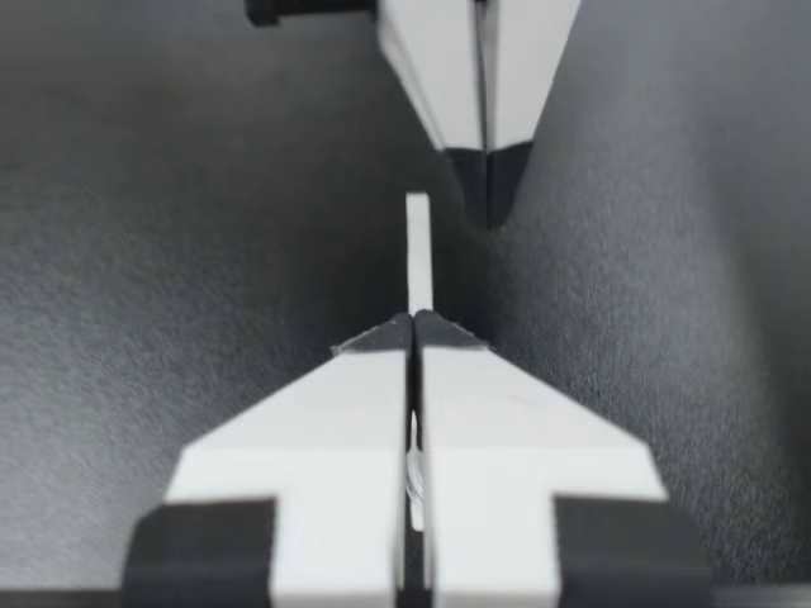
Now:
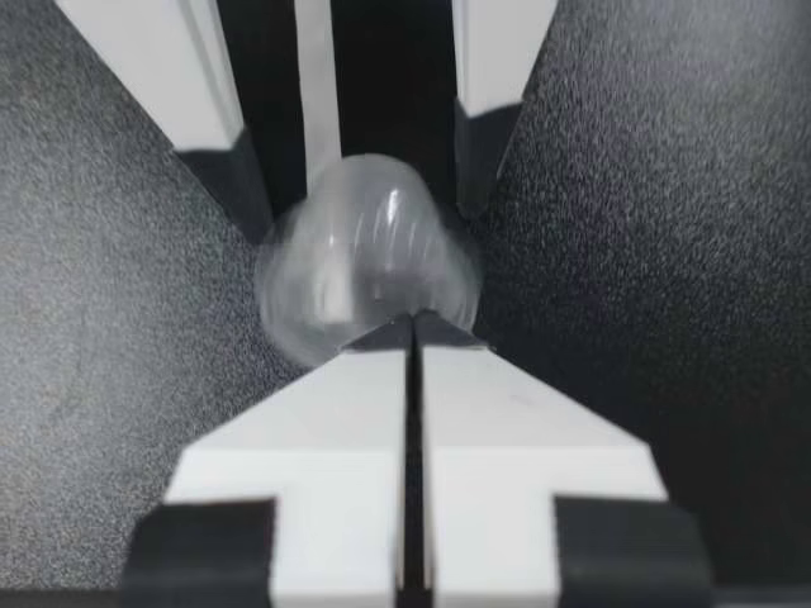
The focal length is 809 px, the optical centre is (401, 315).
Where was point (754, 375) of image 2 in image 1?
[724, 561]
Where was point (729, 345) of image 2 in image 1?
[705, 538]
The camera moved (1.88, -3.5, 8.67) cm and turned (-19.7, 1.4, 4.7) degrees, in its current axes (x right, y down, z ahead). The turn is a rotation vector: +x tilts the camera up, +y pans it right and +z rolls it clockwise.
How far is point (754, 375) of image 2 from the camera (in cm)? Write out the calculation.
Same point in image 1: (724, 561)
Lens distortion: small
Corrected for the turn = (724, 561) rotated by (19.7, -1.4, -4.7) degrees = (697, 250)
Disparity in y = 250 - 375 = -125 px
Pixels from centre = 250 - 315 = -65 px
Depth = (focal length * move down - pixels from centre * move ahead) / disparity = (809 * (-3.5) - (-65) * 8.67) / (-125) = (-2831.5 - (-563.55)) / (-125) = -2267.95 / (-125) = 18.1 cm
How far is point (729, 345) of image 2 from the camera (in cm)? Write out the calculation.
Same point in image 1: (705, 538)
Lens distortion: small
Corrected for the turn = (705, 538) rotated by (19.7, -1.4, -4.7) degrees = (680, 230)
Disparity in y = 230 - 345 = -115 px
Pixels from centre = 230 - 315 = -85 px
Depth = (focal length * move down - pixels from centre * move ahead) / disparity = (809 * (-3.5) - (-85) * 8.67) / (-115) = (-2831.5 - (-736.95)) / (-115) = -2094.55 / (-115) = 18.2 cm
